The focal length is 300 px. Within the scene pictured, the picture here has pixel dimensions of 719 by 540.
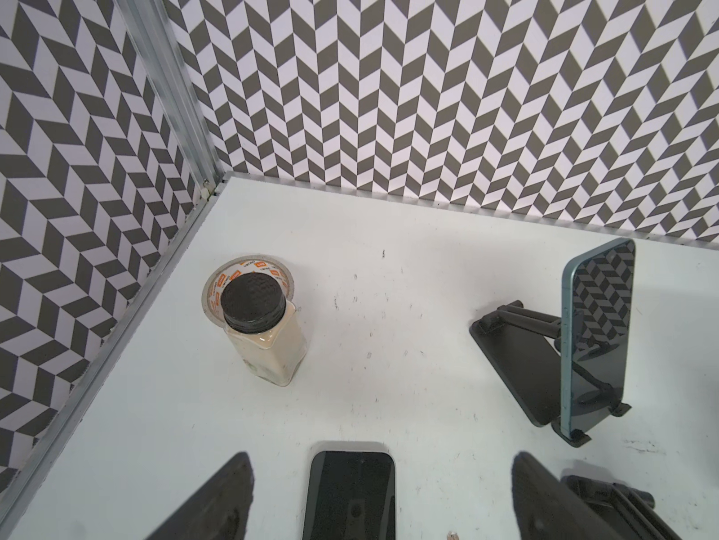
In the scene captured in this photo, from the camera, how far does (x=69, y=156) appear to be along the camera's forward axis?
31.7 cm

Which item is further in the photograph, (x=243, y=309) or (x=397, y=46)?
(x=397, y=46)

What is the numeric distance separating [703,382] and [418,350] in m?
0.319

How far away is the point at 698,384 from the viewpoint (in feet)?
0.989

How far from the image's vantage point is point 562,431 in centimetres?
23.5

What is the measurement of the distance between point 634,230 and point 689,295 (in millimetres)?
127

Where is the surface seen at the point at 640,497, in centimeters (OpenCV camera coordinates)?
(22.0, 16.7, 21.0)

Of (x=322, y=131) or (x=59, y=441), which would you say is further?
(x=322, y=131)

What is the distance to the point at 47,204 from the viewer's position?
0.300 metres

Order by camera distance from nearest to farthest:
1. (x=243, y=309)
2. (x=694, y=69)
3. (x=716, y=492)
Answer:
(x=243, y=309)
(x=716, y=492)
(x=694, y=69)

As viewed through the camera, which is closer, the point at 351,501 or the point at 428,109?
the point at 351,501

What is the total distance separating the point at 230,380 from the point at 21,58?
29.6 centimetres

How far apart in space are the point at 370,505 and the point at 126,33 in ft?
1.669

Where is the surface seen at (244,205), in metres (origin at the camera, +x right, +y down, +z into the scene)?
(-0.156, -0.079, 0.438)

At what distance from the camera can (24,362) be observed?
11.28 inches

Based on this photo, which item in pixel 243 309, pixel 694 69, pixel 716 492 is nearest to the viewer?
pixel 243 309

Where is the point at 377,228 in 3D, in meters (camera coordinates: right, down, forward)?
(0.029, -0.051, 0.423)

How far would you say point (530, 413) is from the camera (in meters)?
0.273

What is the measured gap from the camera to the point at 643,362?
0.315m

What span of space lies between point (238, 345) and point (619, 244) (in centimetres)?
29.2

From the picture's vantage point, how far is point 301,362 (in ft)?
0.997

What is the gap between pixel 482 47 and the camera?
34.1 centimetres

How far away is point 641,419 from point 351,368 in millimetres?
295
